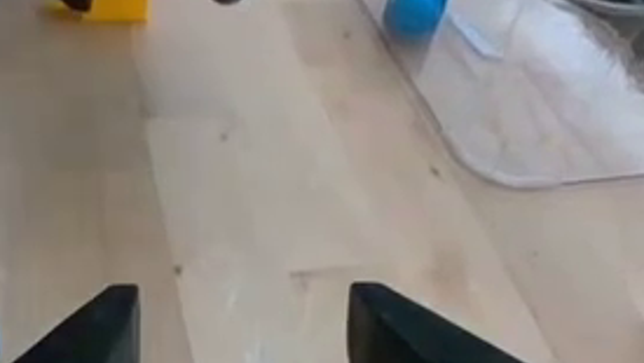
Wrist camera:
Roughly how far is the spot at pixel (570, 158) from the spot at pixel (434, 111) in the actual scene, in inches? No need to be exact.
3
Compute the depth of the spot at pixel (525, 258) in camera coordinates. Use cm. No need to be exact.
35
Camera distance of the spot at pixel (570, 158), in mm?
405
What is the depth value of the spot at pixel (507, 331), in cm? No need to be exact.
32
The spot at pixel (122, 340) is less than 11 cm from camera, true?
Yes.
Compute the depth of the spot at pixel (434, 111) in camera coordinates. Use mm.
410
